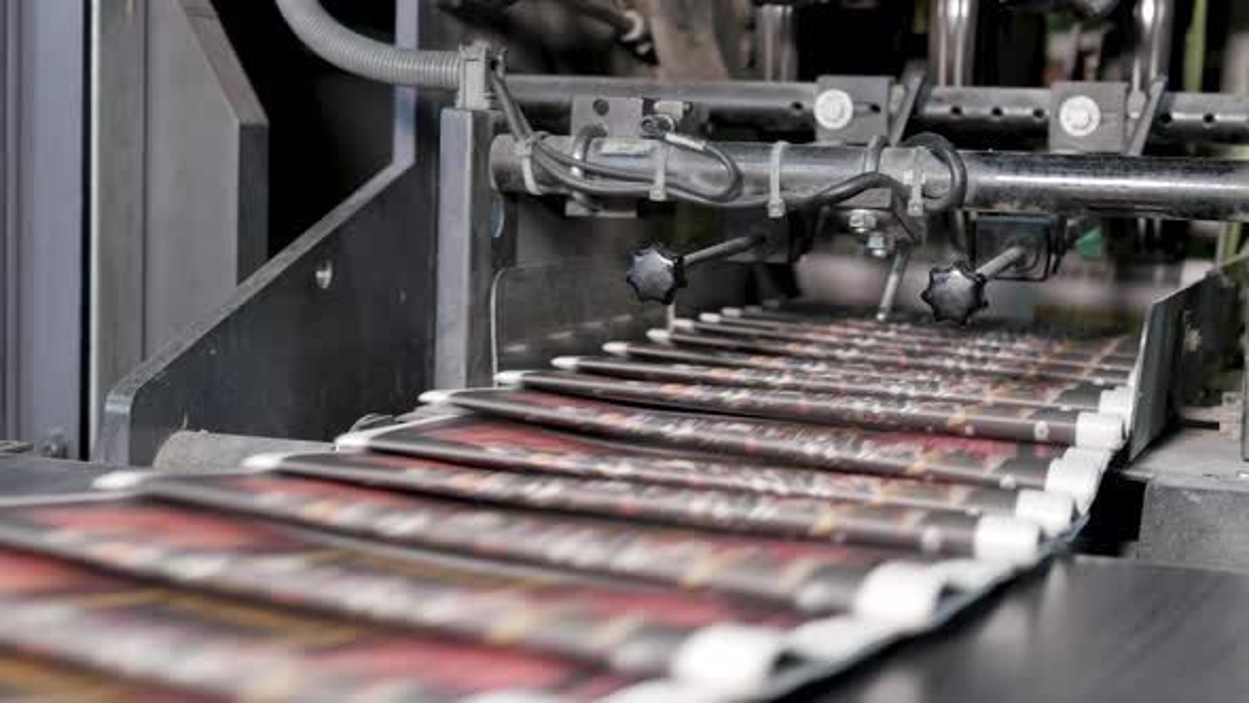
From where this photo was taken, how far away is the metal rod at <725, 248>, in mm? 1423 millimeters
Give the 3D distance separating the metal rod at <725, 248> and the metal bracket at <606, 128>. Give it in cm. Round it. 11 centimeters
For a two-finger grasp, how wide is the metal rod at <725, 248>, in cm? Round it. 1 centimeter
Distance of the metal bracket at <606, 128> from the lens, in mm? 1379 millimeters
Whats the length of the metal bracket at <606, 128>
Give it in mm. 68 millimeters
